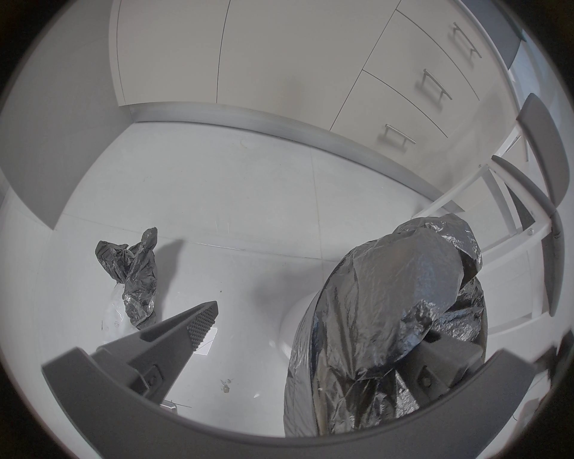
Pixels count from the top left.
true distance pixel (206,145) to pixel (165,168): 6.0 in
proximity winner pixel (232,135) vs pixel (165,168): pixel (165,168)
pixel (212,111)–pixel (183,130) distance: 5.0 in
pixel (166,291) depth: 8.9 in
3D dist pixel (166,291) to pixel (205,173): 12.0 in
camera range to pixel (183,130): 17.1 in
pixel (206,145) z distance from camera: 16.8 in
